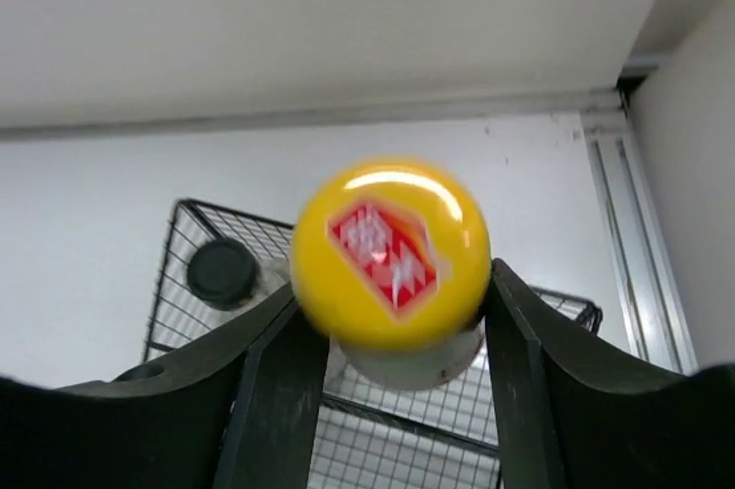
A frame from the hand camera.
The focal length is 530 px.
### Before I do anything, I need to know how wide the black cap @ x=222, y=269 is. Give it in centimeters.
3.2 centimeters

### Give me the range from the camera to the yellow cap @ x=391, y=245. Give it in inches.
4.2 inches

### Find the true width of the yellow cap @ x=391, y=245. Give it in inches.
1.6 inches

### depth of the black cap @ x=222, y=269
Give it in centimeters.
23.8 centimeters

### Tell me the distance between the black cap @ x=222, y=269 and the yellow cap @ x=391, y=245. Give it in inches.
6.3 inches

